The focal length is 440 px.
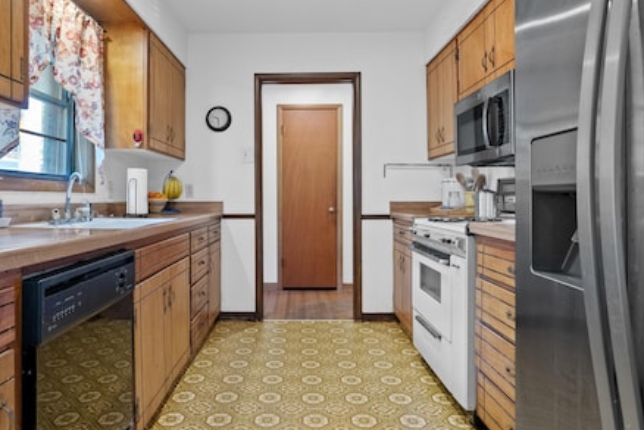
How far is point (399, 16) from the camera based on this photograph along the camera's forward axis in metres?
3.46

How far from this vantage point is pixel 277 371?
268cm

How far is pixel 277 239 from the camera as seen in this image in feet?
17.0

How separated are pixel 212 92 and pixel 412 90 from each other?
174 centimetres

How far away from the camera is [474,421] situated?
211 centimetres

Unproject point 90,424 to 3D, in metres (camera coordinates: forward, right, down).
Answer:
(1.33, -0.72, 0.65)

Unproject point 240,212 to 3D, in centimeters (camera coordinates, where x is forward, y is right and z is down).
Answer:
(378, -72, -2)

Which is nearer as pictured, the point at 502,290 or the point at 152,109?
the point at 502,290

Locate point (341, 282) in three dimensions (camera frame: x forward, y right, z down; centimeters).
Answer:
(527, 22, 79)

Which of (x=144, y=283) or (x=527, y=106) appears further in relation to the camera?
(x=144, y=283)

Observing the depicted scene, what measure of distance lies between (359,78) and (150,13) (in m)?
1.78

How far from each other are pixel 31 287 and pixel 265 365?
6.33 feet

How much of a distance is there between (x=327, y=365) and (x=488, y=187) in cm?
169

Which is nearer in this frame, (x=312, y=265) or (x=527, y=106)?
(x=527, y=106)

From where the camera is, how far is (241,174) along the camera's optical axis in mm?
3758

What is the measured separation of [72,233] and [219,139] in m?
2.36

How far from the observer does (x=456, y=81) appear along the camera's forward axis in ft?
10.1

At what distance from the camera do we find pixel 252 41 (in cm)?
372

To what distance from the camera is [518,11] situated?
113 centimetres

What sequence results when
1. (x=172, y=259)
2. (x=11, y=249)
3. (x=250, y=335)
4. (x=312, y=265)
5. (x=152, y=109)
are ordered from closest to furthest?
(x=11, y=249) < (x=172, y=259) < (x=152, y=109) < (x=250, y=335) < (x=312, y=265)

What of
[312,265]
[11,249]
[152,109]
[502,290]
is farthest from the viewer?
[312,265]

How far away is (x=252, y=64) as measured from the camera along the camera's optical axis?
373cm

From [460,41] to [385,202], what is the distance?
1.42 meters
